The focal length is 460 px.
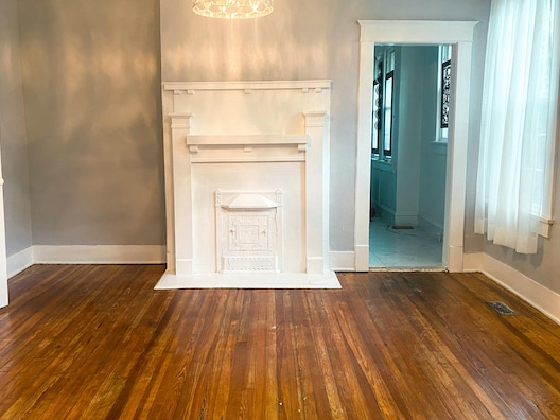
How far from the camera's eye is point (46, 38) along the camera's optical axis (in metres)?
4.21

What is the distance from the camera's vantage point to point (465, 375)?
248 cm

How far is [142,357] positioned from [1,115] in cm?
269

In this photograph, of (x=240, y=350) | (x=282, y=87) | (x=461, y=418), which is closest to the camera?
(x=461, y=418)

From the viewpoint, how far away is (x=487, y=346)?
2.82m

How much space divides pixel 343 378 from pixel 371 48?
2.80 m

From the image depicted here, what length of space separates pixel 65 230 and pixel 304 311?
8.60 ft

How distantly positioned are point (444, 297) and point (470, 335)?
0.68 meters

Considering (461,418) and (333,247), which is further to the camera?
(333,247)

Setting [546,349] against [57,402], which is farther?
[546,349]

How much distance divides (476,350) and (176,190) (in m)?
2.58

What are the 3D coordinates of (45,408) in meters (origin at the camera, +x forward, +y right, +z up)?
(2.13, -1.09, -0.92)

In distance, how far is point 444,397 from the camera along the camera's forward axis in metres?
2.28

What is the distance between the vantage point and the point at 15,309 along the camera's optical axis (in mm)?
3334

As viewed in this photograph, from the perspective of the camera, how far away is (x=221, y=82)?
395 centimetres

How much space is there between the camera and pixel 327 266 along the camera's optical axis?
4255mm

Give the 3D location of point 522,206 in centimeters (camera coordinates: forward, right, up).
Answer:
(345, 177, 3)

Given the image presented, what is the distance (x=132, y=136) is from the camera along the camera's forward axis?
4352 mm

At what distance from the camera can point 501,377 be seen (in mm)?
2479

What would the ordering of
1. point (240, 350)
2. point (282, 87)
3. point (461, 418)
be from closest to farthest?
point (461, 418), point (240, 350), point (282, 87)

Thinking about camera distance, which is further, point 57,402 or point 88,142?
point 88,142

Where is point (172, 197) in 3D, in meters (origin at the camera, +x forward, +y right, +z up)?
(4.04, -0.95, 0.11)

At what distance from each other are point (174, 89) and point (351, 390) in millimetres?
2806
